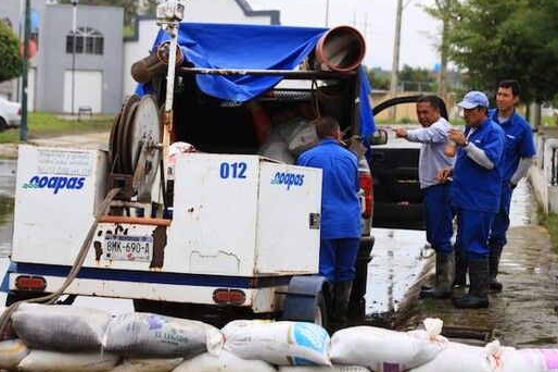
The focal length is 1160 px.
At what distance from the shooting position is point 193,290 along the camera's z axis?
7088mm

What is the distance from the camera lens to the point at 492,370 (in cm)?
582

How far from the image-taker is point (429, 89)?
77.4 meters

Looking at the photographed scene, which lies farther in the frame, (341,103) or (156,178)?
(341,103)

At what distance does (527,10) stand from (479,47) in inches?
67.8

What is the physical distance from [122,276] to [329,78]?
3.40 meters

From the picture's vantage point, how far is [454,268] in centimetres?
993

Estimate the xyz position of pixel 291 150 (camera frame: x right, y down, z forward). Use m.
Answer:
(0.10, -0.29, 9.67)

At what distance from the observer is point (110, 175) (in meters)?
7.28

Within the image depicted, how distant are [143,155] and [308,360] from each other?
2.20m

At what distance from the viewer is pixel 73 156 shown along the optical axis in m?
7.17

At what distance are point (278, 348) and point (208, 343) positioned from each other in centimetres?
38

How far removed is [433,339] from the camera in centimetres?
600

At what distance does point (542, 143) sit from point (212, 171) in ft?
49.2

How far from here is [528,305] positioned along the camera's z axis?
30.9ft

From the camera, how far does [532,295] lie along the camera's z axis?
9912 millimetres

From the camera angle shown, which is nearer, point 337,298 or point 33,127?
point 337,298

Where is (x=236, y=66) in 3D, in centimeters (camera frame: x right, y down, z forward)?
(-37, -103, 1004)

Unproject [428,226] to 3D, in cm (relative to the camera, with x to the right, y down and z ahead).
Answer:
(125, 34, 971)

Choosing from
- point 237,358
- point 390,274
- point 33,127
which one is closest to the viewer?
point 237,358

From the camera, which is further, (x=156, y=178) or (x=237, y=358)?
(x=156, y=178)

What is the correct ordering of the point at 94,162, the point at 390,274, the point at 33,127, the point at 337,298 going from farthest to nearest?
1. the point at 33,127
2. the point at 390,274
3. the point at 337,298
4. the point at 94,162

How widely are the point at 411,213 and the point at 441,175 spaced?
1752 millimetres
